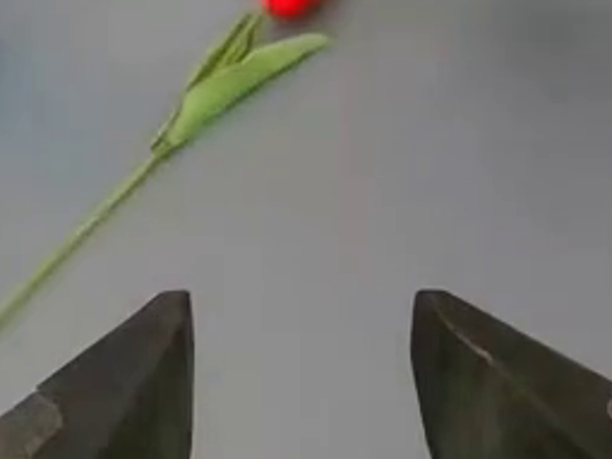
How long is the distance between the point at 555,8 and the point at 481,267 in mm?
145

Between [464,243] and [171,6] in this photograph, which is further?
[171,6]

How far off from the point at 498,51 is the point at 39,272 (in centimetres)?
24.8

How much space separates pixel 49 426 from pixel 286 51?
1.143 ft

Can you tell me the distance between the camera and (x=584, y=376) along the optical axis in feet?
0.27

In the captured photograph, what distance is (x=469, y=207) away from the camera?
0.34m

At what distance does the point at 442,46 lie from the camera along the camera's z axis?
1.278 ft

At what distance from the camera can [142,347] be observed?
86 millimetres

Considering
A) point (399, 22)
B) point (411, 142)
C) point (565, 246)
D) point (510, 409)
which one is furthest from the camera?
point (399, 22)

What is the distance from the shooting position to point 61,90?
43.5 cm

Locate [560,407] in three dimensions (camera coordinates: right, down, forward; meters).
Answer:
(0.023, 0.016, 0.074)

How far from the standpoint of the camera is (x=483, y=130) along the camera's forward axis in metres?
0.36

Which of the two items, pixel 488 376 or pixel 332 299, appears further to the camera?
pixel 332 299

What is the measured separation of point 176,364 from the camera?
8.8 cm

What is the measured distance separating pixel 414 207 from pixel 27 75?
0.817 feet

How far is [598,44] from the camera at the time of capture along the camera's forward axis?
0.37m

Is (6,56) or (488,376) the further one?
(6,56)

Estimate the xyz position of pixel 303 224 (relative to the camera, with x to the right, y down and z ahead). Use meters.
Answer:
(-0.002, -0.003, 0.357)

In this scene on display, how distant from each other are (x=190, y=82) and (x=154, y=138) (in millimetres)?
35

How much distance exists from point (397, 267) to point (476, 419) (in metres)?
0.25

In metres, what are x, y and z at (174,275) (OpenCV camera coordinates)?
(-0.062, 0.021, 0.358)

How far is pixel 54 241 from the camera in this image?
1.255ft

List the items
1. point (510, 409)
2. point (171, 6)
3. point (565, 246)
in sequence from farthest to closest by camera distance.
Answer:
point (171, 6)
point (565, 246)
point (510, 409)
